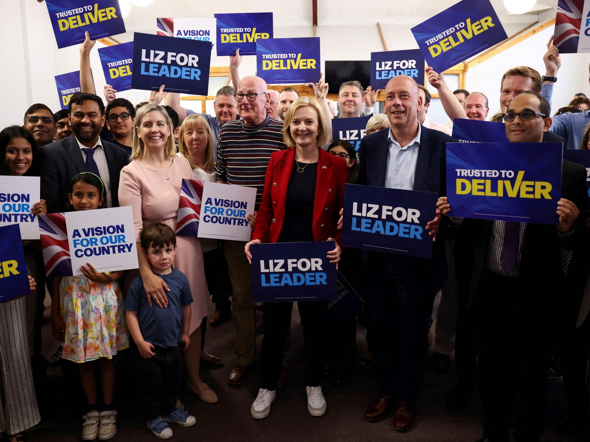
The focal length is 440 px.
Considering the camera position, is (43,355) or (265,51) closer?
(43,355)

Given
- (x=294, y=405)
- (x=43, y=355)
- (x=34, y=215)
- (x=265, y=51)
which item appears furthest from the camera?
(x=265, y=51)

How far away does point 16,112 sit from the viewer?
6925mm

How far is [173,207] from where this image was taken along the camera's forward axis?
8.67 ft

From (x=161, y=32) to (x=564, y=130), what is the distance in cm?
394

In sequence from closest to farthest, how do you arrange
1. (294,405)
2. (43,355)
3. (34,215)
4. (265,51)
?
1. (34,215)
2. (294,405)
3. (43,355)
4. (265,51)

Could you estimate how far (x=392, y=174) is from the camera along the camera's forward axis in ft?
8.14

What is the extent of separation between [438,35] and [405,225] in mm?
1974

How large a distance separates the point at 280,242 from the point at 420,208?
0.80 meters

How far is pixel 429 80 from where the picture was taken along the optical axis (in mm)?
3082

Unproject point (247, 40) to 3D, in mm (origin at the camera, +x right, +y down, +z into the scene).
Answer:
(-489, -1852, 4499)

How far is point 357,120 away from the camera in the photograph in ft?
12.4

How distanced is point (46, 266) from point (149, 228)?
0.56 meters

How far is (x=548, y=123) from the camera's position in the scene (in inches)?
89.8

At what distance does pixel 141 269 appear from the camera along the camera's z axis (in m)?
2.45

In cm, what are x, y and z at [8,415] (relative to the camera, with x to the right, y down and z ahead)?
(-156, 106, 238)

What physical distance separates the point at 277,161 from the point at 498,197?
1221 millimetres

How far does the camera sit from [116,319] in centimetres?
247

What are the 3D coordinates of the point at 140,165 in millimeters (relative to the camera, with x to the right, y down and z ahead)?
(-907, -323, 2567)

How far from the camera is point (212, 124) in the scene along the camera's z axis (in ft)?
13.6

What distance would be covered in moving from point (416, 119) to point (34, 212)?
7.02ft
